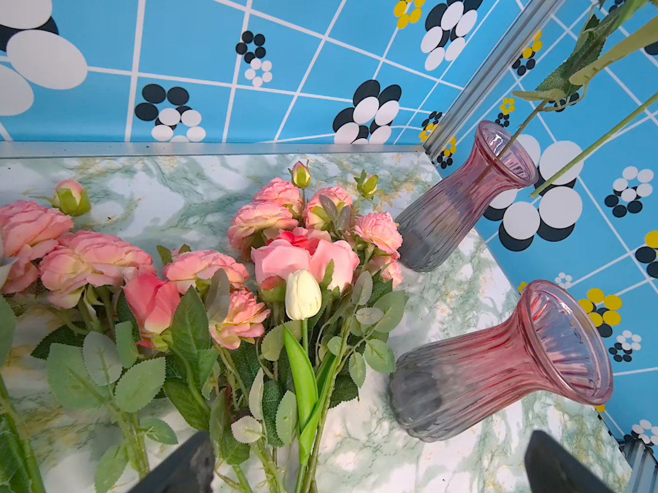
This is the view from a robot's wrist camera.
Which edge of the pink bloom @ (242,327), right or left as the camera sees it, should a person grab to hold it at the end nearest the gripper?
Right.

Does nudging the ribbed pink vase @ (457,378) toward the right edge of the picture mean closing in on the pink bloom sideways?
No.

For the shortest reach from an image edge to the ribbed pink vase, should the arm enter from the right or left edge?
Right.

